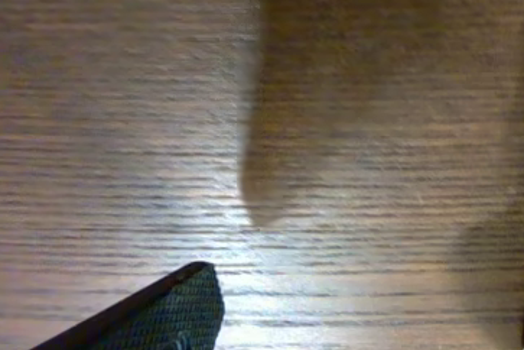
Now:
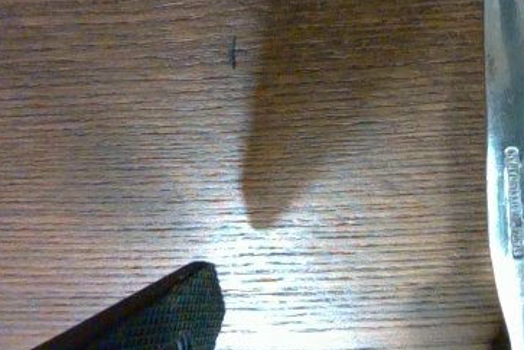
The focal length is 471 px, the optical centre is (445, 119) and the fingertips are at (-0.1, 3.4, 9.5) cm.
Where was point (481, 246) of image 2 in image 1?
out of view
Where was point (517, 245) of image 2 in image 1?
out of view
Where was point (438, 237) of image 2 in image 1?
[496, 171]
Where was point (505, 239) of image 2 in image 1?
out of view
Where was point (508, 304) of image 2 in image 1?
out of view
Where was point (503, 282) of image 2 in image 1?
out of view
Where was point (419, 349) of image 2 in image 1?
[459, 295]
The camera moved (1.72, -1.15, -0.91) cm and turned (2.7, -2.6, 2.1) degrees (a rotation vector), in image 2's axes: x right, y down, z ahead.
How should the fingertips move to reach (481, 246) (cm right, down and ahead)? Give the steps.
Match in image 1: out of view, so can't triangulate
Estimated depth ≈ 10.6 cm
Right of the camera = (x - centre x) * depth / focal length = (481 - 445) * 10.6 / 471 = 0.8 cm
Down from the camera = (y - centre y) * depth / focal length = (246 - 119) * 10.6 / 471 = 2.9 cm
Offset = (right, down, depth) - fingertips = (0.8, 2.9, 10.6) - (-0.1, 3.4, 9.5) = (0.9, -0.5, 1.1) cm
Between the fingers? maybe
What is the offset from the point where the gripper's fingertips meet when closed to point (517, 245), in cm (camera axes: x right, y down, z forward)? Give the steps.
Match in image 1: out of view, so can't triangulate
Estimated depth ≈ 9.5 cm
Right of the camera = (x - centre x) * depth / focal length = (517 - 445) * 9.5 / 471 = 1.5 cm
Down from the camera = (y - centre y) * depth / focal length = (245 - 119) * 9.5 / 471 = 2.5 cm
Offset = (right, down, depth) - fingertips = (1.5, 2.5, 9.5) - (-0.1, 3.4, 9.5) = (1.6, -0.9, 0.0) cm
Between the fingers? yes
